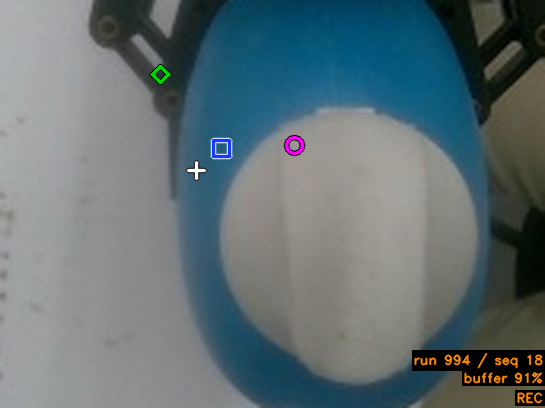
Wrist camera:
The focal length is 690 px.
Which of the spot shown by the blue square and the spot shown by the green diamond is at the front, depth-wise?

The spot shown by the blue square

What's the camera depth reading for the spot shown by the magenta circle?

9.8 cm

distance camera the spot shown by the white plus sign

12.1 cm

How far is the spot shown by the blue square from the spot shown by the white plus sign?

0.9 cm

